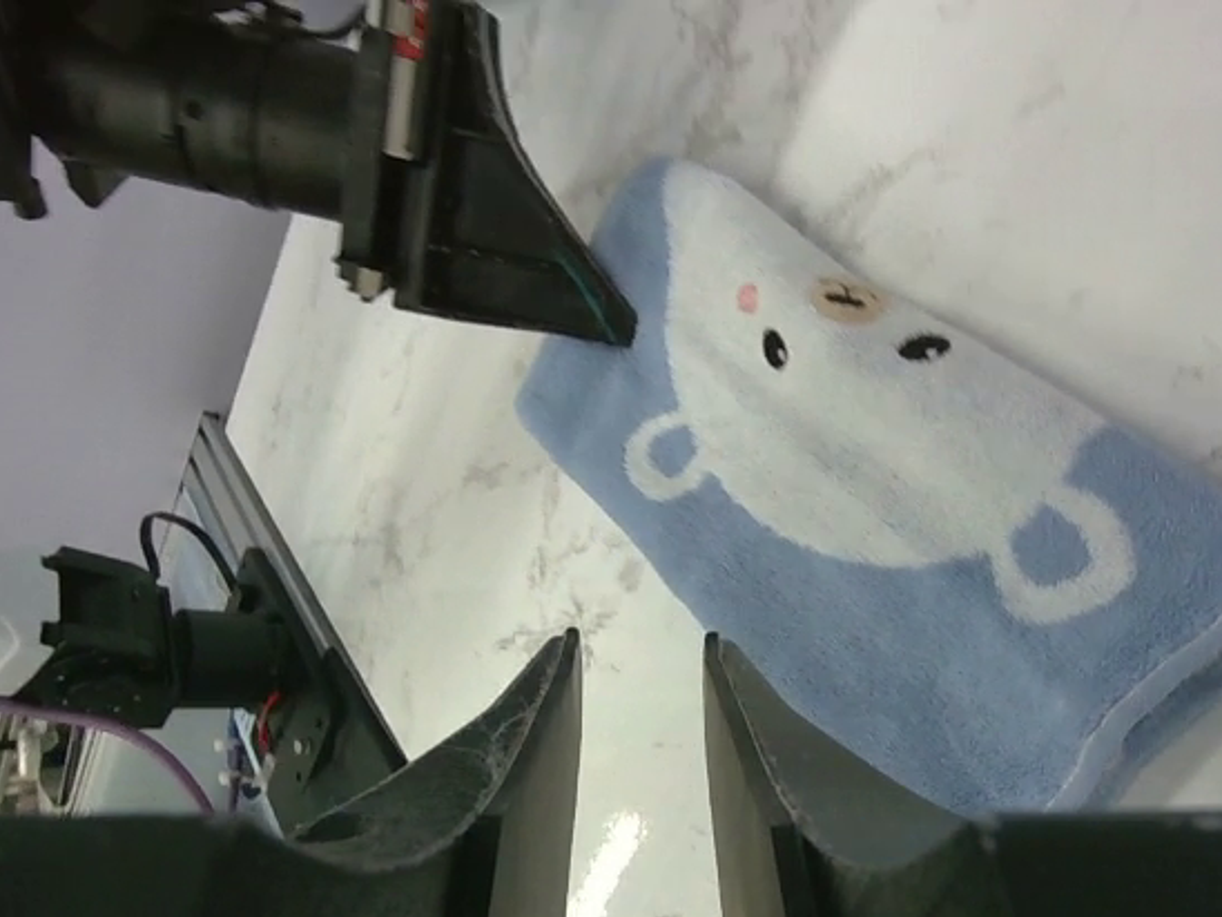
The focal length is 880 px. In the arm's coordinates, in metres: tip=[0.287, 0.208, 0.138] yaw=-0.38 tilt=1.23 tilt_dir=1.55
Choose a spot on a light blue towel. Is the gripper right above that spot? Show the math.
Light blue towel: at (964, 570)
Spot straight below the gripper: (957, 679)
Error right in the picture ~ 0.005 m
Error up in the picture ~ 0.029 m
Picture right, in the arm's axes = (cos(yaw), sin(yaw)) = (cos(-0.38), sin(-0.38)) = (0.929, -0.371)
Picture up, in the arm's axes = (-sin(yaw), cos(yaw)) = (0.371, 0.929)
Move = error right * picture right + error up * picture up = 0.005 * (0.929, -0.371) + 0.029 * (0.371, 0.929) = (0.015, 0.025) m
Goal = tip + move = (0.287, 0.208) + (0.015, 0.025) = (0.302, 0.233) m
Length of the move = sqrt(0.015**2 + 0.025**2) = 0.029 m
Lined up (within 0.02 m)? 0.029 >= 0.02, so no
